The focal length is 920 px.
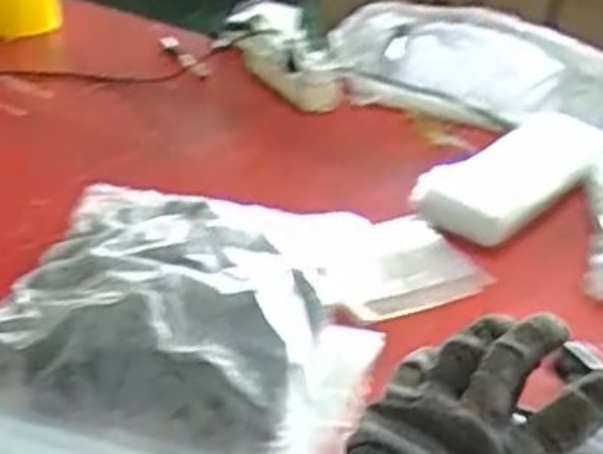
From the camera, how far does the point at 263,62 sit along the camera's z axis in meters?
1.37

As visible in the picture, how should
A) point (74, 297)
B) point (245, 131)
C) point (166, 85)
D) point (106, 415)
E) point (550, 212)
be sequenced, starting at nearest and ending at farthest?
point (106, 415) < point (74, 297) < point (550, 212) < point (245, 131) < point (166, 85)

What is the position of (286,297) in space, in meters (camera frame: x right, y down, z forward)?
(-0.012, 0.059, 0.768)

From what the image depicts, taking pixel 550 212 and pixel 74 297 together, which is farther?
pixel 550 212

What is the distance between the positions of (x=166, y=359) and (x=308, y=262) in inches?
8.17

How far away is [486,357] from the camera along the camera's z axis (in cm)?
37.6

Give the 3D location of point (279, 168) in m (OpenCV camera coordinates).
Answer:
(-0.027, -0.071, 1.117)

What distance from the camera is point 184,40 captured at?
144.6 cm

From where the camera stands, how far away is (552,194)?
3.464ft

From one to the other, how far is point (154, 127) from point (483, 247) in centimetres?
43.8

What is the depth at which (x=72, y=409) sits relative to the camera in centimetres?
66.4

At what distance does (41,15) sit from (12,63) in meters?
0.22

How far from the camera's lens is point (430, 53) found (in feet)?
5.11

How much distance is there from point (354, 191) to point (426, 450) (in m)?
0.82

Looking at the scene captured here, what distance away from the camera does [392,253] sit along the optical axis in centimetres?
92.6

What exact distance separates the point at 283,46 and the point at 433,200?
42.7cm

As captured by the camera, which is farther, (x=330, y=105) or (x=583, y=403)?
(x=330, y=105)

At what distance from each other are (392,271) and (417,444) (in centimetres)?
55.2

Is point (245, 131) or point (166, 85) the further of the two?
point (166, 85)

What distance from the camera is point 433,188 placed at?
102.6 centimetres

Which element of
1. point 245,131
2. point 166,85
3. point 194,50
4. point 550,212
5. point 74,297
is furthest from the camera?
point 194,50

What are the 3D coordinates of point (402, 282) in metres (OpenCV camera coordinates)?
(0.097, 0.054, 0.883)

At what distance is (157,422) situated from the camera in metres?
0.67
